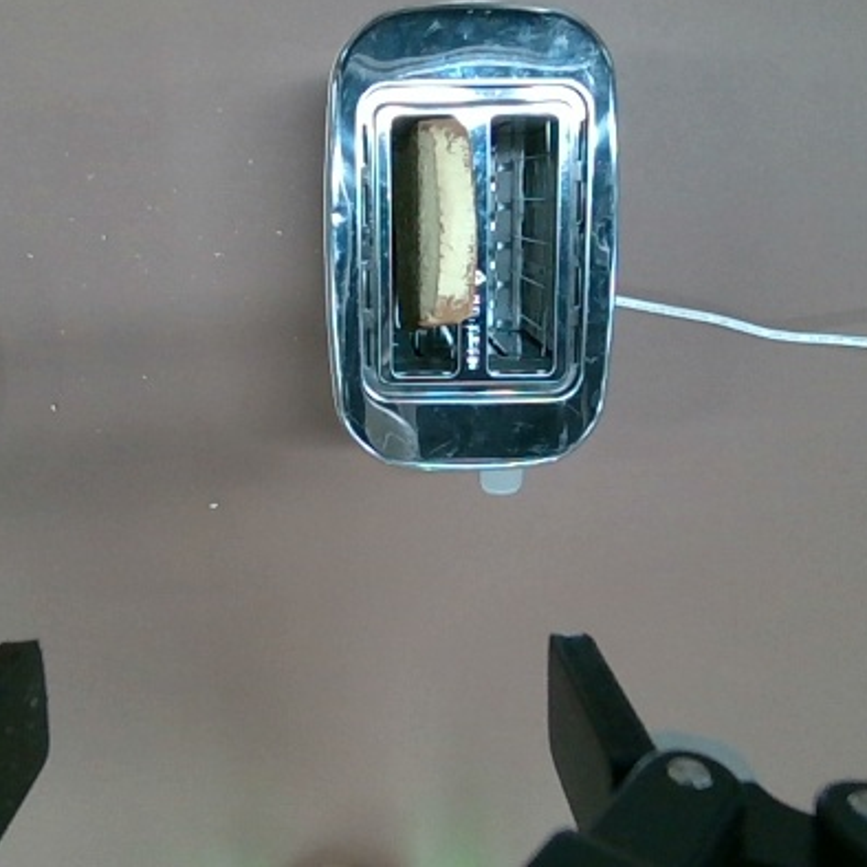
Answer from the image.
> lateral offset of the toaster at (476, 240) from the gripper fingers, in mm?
77 mm right.
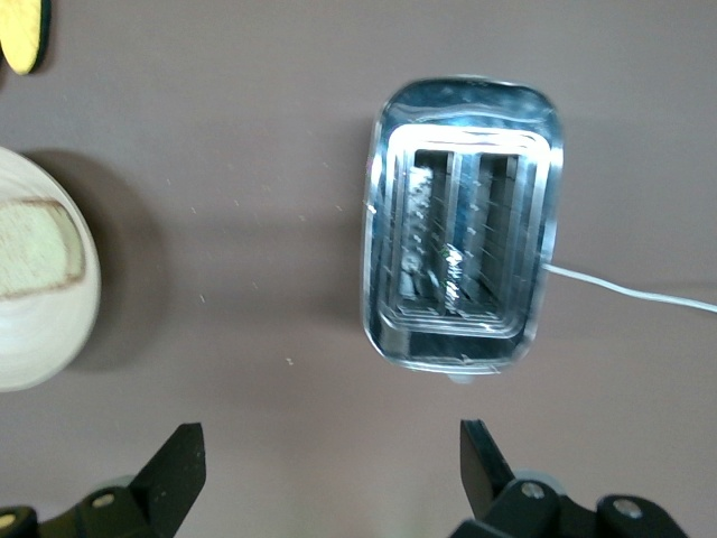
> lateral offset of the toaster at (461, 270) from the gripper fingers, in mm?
97 mm right.
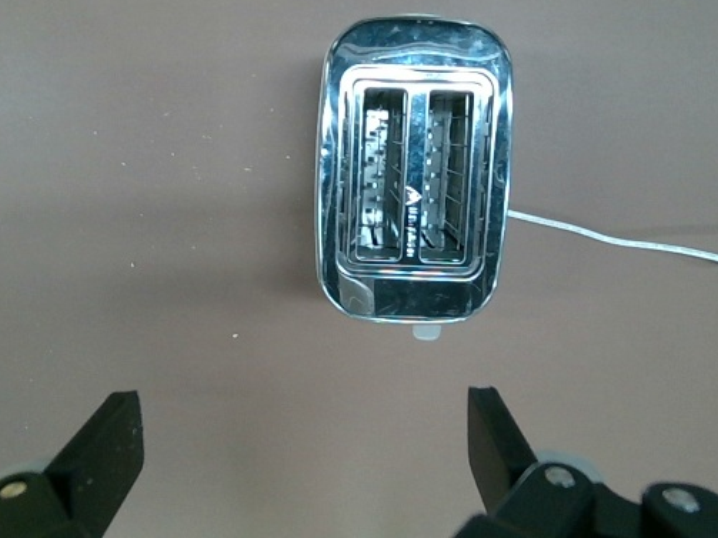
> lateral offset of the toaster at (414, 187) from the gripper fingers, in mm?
71 mm right.
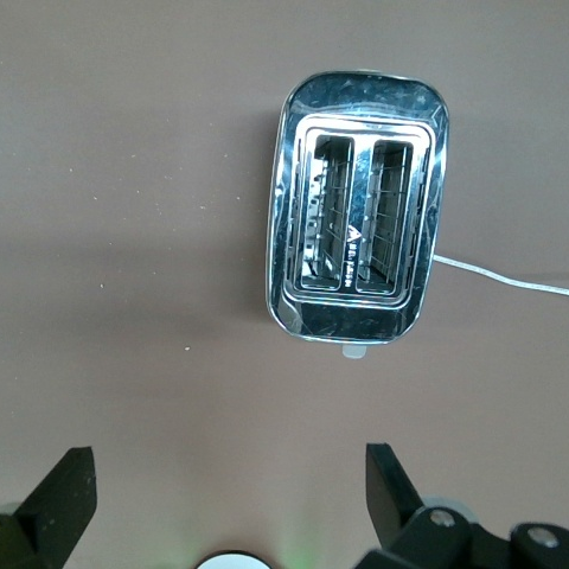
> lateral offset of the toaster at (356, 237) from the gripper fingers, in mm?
100 mm right.
